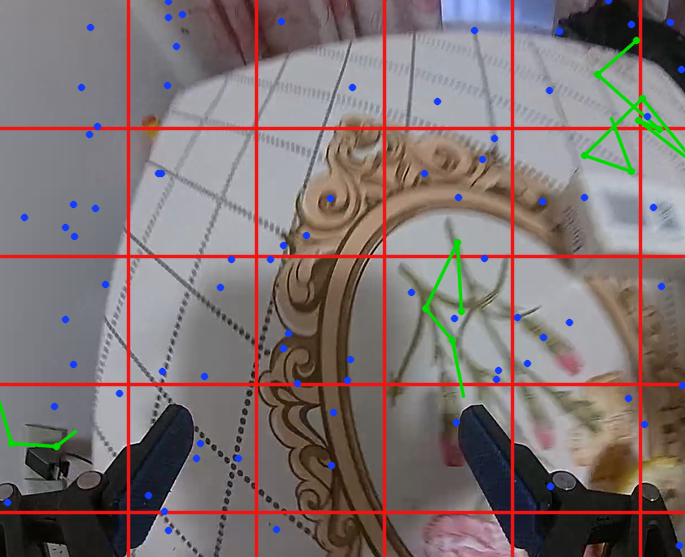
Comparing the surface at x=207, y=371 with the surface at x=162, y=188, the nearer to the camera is the surface at x=207, y=371.
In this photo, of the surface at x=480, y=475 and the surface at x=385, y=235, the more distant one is the surface at x=385, y=235.
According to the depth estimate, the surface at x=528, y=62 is 202 millimetres from the camera.
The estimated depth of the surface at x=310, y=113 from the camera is 206 millimetres.
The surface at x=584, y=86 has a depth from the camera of 185 millimetres.
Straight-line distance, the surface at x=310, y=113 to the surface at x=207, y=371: 166 millimetres.
